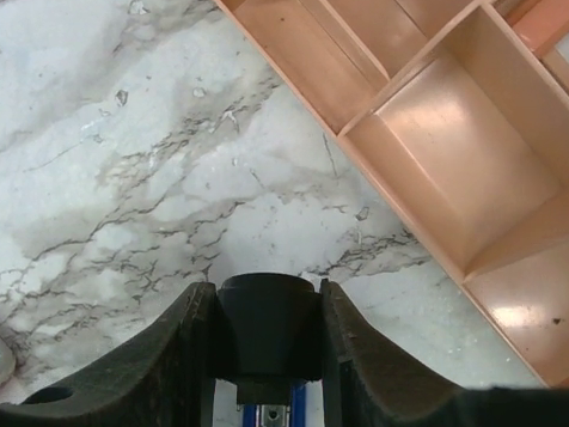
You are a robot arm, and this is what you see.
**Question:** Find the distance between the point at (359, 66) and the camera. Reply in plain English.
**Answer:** The point at (359, 66) sits about 227 millimetres away.

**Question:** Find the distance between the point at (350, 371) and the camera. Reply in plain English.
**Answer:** The point at (350, 371) sits about 87 millimetres away.

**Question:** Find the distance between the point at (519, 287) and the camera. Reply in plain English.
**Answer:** The point at (519, 287) sits about 248 millimetres away.

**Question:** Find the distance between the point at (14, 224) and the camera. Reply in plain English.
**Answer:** The point at (14, 224) sits about 285 millimetres away.

